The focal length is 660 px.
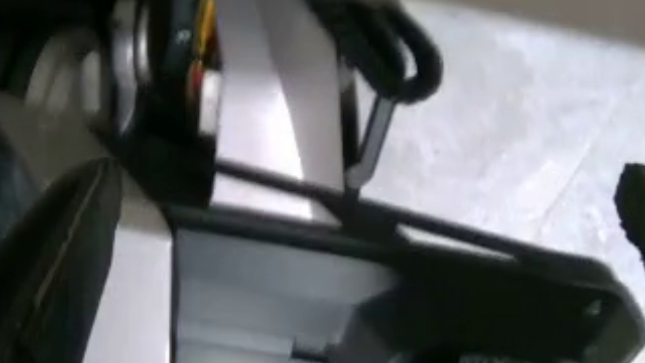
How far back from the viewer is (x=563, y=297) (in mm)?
292

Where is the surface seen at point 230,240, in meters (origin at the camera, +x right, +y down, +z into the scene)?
(-0.039, 0.026, 0.280)

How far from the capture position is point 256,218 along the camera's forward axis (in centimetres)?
29.4

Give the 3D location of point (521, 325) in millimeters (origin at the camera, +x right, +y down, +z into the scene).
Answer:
(89, 65, 292)

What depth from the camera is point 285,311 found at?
0.301 m

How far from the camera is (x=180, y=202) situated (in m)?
0.291

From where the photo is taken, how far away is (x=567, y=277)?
0.963 ft

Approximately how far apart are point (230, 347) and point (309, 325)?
0.040m

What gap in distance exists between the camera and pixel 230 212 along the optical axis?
11.60 inches

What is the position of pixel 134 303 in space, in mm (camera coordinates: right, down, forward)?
(-84, 55, 293)

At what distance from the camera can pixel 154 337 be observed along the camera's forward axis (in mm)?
302

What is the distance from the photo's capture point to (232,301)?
298 millimetres

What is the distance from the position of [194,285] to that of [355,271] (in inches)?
2.83

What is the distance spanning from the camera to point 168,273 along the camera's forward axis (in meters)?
0.283
